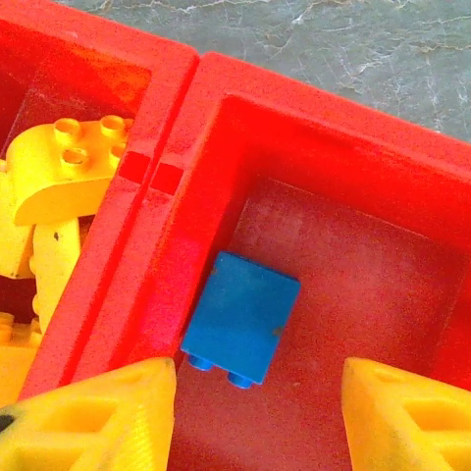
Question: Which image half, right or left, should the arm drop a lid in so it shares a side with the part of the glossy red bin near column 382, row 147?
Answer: Right.

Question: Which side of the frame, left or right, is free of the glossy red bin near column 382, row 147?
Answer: Left.

